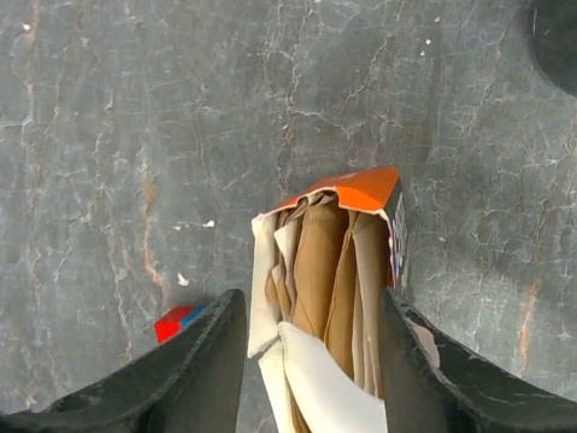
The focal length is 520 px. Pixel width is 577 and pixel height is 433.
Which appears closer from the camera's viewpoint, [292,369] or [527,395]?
[527,395]

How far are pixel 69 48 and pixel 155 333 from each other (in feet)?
0.666

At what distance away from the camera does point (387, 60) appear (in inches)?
12.60

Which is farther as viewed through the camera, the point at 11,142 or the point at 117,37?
the point at 11,142

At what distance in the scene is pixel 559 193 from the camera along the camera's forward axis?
0.309 m

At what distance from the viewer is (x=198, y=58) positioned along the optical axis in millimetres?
348

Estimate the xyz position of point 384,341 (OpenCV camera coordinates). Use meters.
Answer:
(0.024, 0.031, 0.126)

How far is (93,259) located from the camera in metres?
0.392

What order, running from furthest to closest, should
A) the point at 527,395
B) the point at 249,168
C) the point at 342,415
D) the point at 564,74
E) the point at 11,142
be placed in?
the point at 11,142 > the point at 249,168 > the point at 564,74 > the point at 342,415 > the point at 527,395

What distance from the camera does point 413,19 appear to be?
0.312 meters

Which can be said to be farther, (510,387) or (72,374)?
(72,374)

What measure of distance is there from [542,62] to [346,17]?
0.118 meters

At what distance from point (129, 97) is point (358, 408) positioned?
258 millimetres

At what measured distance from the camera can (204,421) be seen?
9.0 cm

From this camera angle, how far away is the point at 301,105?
337 mm

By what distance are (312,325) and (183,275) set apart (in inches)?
6.84

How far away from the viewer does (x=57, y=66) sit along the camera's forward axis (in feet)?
1.221

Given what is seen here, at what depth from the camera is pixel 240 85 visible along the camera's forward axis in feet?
1.129

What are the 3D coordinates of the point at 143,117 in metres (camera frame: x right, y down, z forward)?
(-0.098, -0.067, 0.364)

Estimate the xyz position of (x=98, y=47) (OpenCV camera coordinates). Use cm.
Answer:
(-12.8, -11.4, 36.3)

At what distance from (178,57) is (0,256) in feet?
0.690

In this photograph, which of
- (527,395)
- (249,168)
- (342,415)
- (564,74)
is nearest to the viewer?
(527,395)

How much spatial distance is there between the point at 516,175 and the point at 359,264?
0.478 feet
